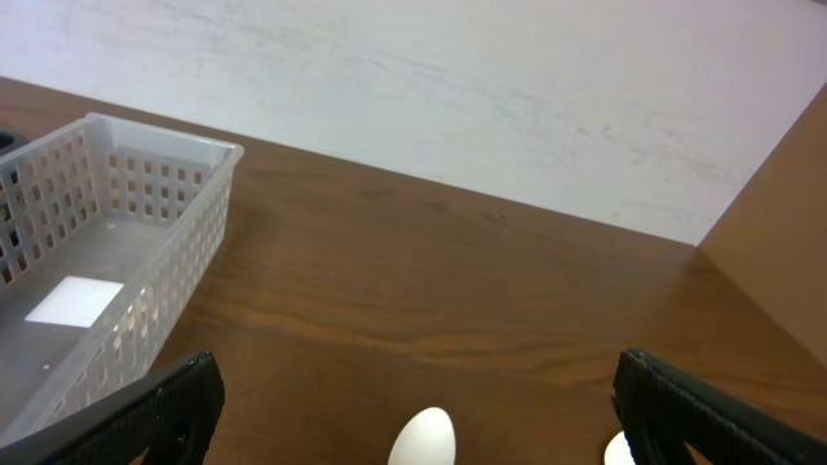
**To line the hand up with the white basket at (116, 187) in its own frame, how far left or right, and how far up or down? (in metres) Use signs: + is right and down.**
(-0.251, 0.043)

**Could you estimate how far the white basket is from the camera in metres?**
0.354

